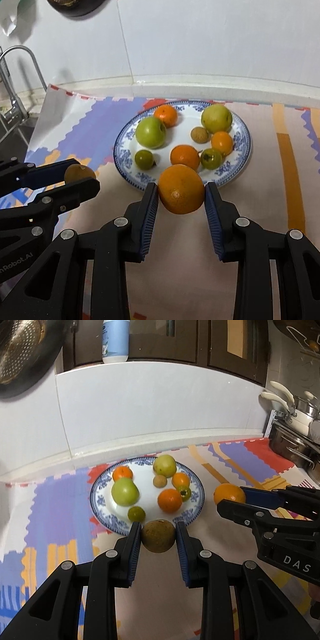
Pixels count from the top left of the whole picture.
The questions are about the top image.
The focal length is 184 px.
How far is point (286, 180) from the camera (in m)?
0.214
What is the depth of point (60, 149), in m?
0.316
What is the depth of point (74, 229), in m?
0.187
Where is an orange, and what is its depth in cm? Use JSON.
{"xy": [181, 189], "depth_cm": 10.6}
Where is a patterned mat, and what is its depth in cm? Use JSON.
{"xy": [282, 201], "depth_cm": 19.3}
